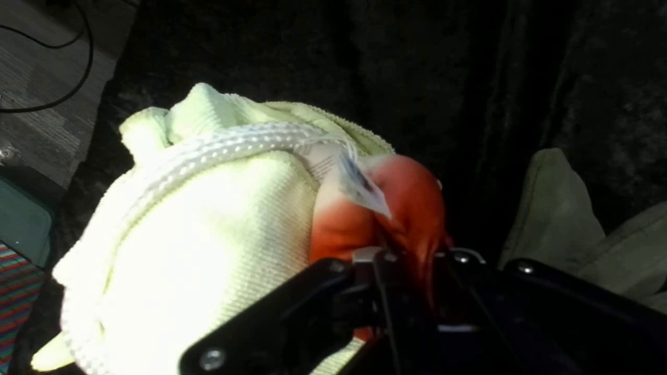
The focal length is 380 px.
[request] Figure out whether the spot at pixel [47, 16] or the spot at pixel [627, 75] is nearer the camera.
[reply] the spot at pixel [627, 75]
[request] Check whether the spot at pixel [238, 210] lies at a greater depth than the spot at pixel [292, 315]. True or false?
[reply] true
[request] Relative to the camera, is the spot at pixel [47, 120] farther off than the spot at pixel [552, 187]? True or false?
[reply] true
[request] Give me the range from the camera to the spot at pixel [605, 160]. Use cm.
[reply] 18.8 cm
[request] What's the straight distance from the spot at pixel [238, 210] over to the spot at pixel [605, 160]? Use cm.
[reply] 17.8 cm
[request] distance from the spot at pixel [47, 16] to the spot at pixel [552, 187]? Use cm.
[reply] 153.9 cm
